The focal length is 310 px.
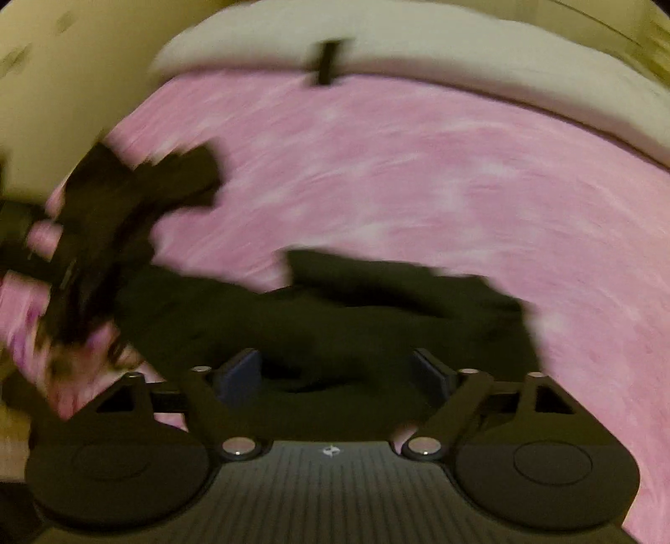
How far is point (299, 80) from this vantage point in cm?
70.5

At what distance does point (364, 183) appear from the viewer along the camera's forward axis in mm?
482

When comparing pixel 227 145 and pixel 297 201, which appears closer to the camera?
pixel 297 201

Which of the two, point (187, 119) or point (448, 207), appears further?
point (187, 119)

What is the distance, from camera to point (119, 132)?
68.4cm

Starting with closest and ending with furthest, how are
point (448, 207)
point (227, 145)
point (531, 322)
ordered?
1. point (531, 322)
2. point (448, 207)
3. point (227, 145)

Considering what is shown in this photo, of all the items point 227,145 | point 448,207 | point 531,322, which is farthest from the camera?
point 227,145

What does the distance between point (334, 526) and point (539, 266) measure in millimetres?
477

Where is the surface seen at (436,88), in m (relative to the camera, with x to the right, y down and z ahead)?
(0.278, -0.496, 0.641)

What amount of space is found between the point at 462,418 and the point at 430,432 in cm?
1.1

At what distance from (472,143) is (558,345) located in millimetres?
412

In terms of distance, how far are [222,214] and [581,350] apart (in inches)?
23.23

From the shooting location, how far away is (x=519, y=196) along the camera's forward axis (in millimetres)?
450

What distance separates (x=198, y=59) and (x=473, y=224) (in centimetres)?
96.0

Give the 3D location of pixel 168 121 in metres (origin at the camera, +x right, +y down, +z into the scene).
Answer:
(-0.430, -0.437, 0.674)

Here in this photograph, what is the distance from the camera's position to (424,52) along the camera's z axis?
592 mm

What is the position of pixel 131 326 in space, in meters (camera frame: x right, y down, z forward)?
(-0.279, 0.063, 0.374)

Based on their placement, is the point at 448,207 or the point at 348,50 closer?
the point at 448,207

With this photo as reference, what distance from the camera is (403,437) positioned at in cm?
26.2

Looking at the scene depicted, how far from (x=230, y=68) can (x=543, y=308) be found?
1.02m

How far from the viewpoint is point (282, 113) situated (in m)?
0.62

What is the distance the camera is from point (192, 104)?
0.71 metres

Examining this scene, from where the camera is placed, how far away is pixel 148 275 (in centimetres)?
40.7
